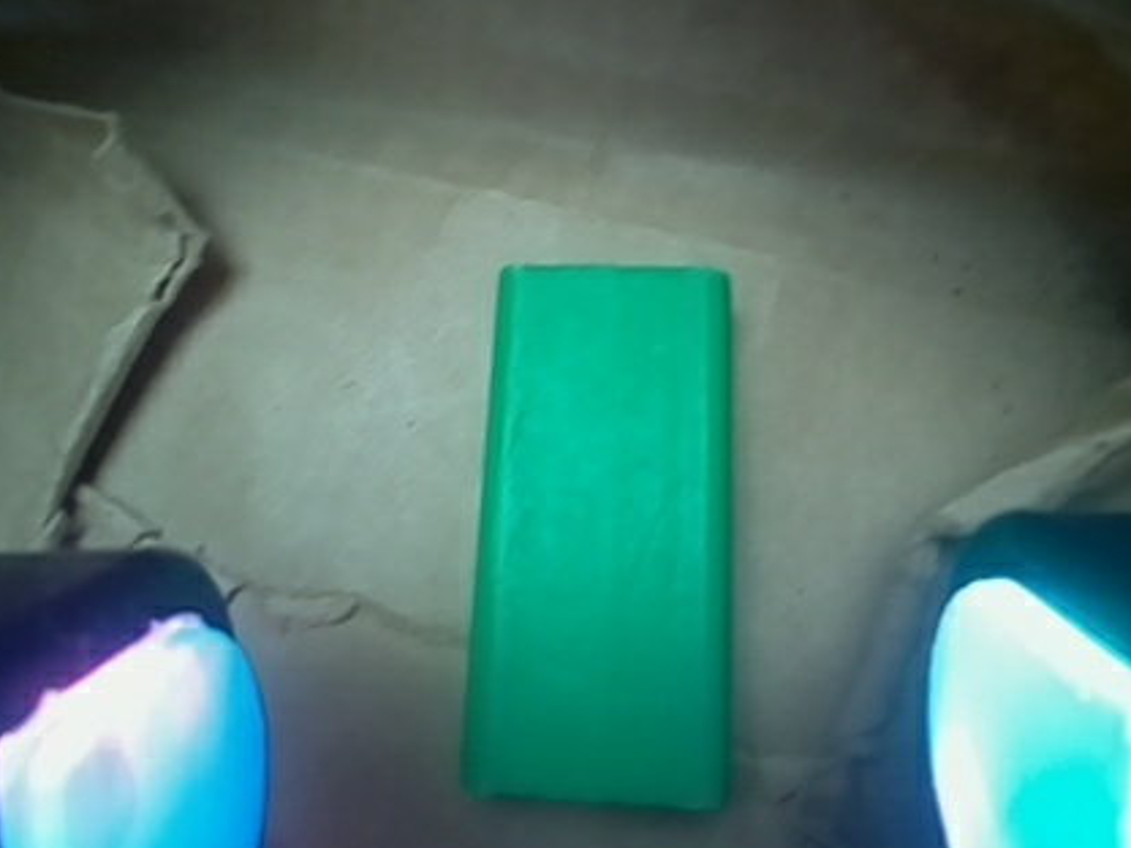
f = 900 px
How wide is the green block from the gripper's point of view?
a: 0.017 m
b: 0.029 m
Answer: b
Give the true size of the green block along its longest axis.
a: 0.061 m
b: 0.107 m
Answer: a
